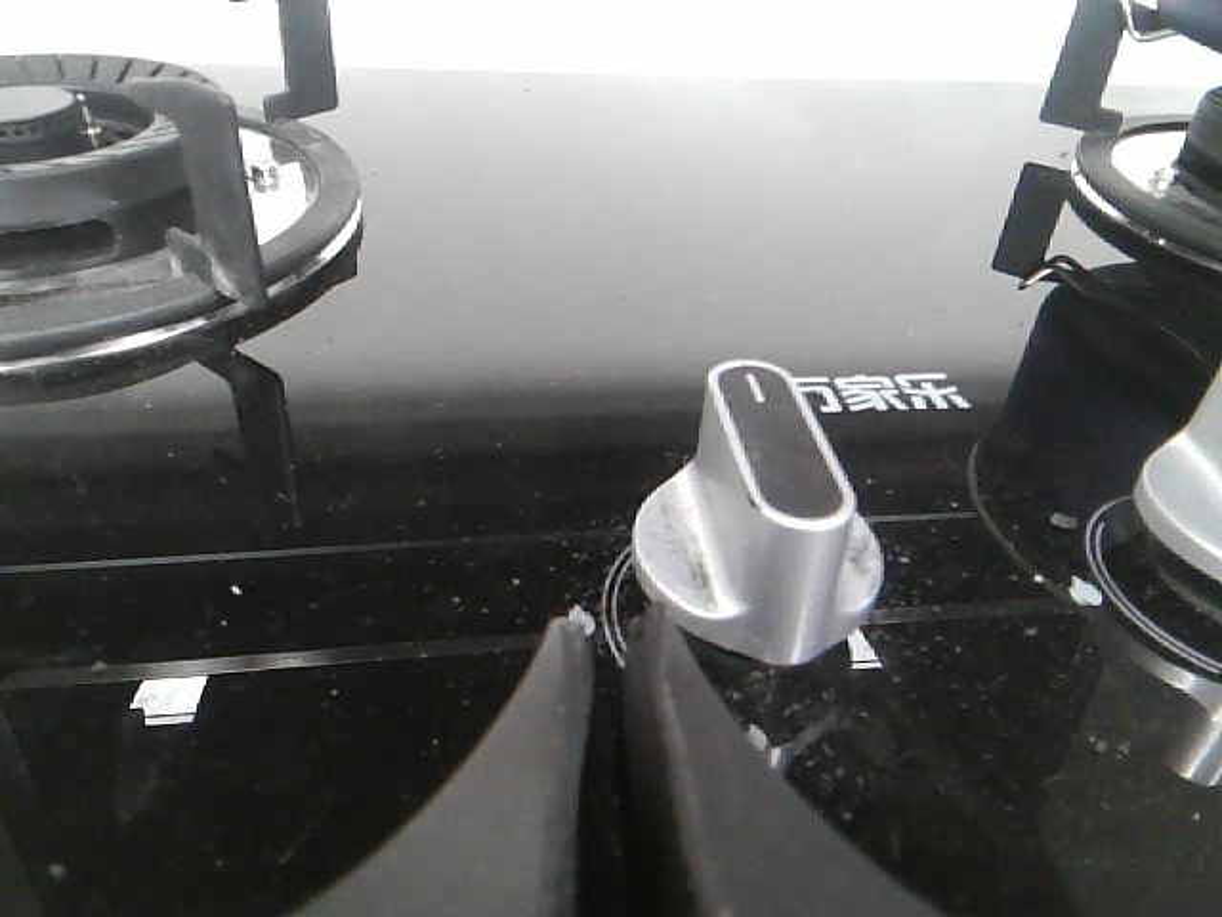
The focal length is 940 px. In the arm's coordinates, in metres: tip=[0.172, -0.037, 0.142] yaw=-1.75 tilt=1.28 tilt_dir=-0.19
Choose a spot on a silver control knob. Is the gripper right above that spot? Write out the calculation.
Silver control knob: pixel (757, 553)
Spot straight below the gripper: (589, 829)
Error right in the image ≈ 0.022 m
Error up in the image ≈ 0.028 m
Image right, in the arm's axes = (cos(yaw), sin(yaw)) = (cos(-1.75), sin(-1.75)) = (-0.178, -0.984)
Image up, in the arm's axes = (-sin(yaw), cos(yaw)) = (0.984, -0.178)
Move = error right × image right + error up × image up = 0.022 × (-0.178, -0.984) + 0.028 × (0.984, -0.178) = (0.024, -0.027) m
Target = tip + move = (0.172, -0.037) + (0.024, -0.027) = (0.196, -0.064) m
Distance to move = √(0.024² + (-0.027)²) = 0.036 m
Lined up (within 0.02 m)? 0.036 ≥ 0.02, so no
